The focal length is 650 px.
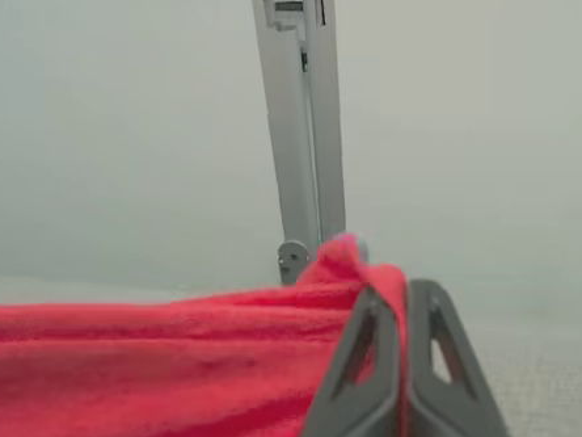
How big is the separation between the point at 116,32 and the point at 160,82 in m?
0.062

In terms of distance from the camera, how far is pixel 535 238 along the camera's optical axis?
25.69 inches

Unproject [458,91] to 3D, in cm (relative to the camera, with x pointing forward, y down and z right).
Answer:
(60.6, -12.1, 15.9)

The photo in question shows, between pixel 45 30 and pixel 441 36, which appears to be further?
pixel 45 30

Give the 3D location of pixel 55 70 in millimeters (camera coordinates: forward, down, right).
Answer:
(714, -153, -242)

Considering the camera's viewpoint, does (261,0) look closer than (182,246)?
Yes

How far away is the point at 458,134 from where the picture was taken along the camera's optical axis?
0.627 m

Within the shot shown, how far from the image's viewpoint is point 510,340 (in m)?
0.367

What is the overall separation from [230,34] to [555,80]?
31.0cm

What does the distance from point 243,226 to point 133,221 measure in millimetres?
134

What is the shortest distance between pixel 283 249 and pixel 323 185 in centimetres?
9.4

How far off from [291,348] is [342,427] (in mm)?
42

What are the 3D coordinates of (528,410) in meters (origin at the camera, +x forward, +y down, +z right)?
(0.311, 0.097, 0.120)

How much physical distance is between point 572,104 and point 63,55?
51.1 cm

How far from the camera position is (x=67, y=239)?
0.823 m

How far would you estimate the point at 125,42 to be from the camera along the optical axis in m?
0.676

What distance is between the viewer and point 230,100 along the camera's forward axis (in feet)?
2.203

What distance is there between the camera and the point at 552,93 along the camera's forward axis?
1.899 ft

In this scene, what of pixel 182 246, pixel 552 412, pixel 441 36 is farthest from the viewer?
pixel 182 246

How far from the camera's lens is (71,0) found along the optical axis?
67.1 centimetres

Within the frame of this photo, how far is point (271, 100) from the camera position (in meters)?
0.660

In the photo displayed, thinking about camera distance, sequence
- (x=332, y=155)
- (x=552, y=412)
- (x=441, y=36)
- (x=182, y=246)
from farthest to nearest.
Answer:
(x=182, y=246) → (x=332, y=155) → (x=441, y=36) → (x=552, y=412)

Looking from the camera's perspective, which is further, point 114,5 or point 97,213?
point 97,213
